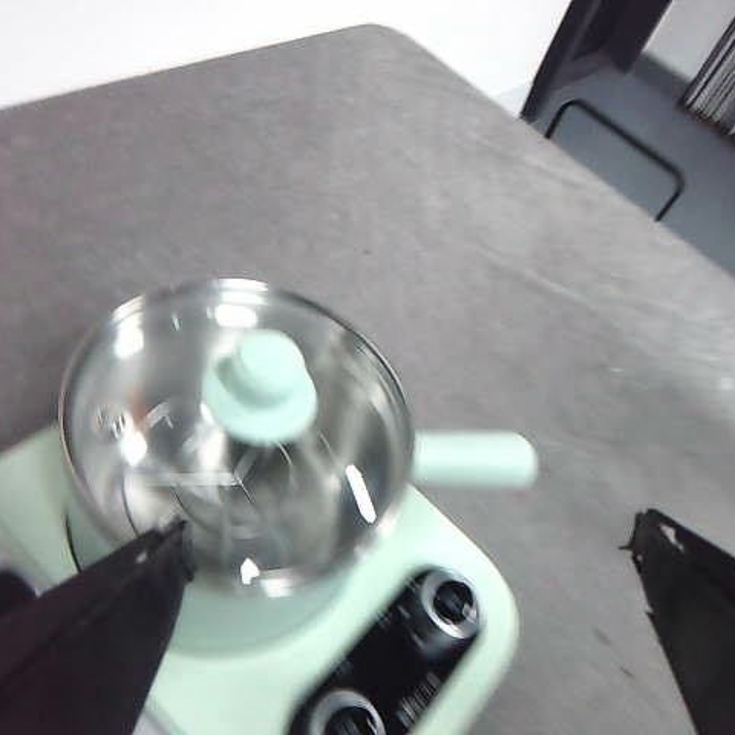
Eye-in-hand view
If the lid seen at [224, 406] started tipping sideways toward the knob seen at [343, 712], which side of the lid, right or left as the camera sees it, would need a brace? Right
If the knob were shoved sideways into the lid, which side of the knob would take the hit, right or left, as the camera sees it? Left
